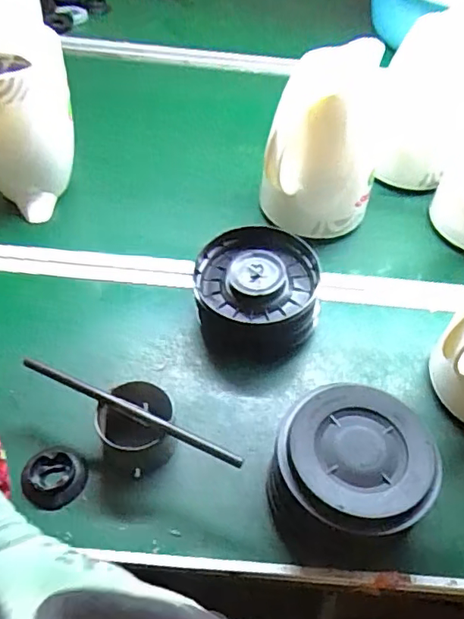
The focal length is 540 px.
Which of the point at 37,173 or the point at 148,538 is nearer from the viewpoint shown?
the point at 148,538

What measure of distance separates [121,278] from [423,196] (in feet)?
1.413

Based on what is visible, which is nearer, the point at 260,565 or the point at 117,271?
the point at 260,565

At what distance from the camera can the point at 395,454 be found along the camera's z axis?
44.8cm

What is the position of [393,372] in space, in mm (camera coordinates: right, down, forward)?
(182, 71, 591)

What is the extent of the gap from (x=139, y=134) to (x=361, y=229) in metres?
0.319

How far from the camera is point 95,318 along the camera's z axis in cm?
59.7

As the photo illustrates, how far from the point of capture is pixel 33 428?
0.522 meters

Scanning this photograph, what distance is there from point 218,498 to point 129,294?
0.247 m

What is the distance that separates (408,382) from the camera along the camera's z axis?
58.3 centimetres

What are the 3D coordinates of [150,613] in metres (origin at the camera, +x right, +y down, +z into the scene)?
(-0.044, 0.163, 0.277)

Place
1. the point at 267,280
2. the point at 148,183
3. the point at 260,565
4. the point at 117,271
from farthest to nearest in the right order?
1. the point at 148,183
2. the point at 117,271
3. the point at 267,280
4. the point at 260,565

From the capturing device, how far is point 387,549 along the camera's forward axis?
1.521 ft

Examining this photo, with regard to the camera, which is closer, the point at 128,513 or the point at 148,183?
the point at 128,513

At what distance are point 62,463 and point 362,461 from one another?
0.908ft

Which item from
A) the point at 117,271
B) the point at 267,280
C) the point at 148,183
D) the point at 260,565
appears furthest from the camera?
the point at 148,183

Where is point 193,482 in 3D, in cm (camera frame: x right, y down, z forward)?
(-3.7, 16.8, 51.2)

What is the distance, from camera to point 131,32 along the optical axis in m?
0.733

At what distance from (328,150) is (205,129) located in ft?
0.699

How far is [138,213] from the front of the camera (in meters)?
0.707

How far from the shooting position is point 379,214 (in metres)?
0.727

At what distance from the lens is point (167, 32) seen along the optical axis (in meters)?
0.737

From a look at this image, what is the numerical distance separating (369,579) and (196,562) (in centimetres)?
15.6
